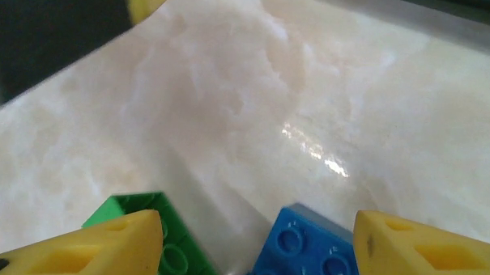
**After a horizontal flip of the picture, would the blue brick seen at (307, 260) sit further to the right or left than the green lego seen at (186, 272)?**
Left

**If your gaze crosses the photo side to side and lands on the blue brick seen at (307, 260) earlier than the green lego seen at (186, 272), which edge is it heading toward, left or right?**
Left

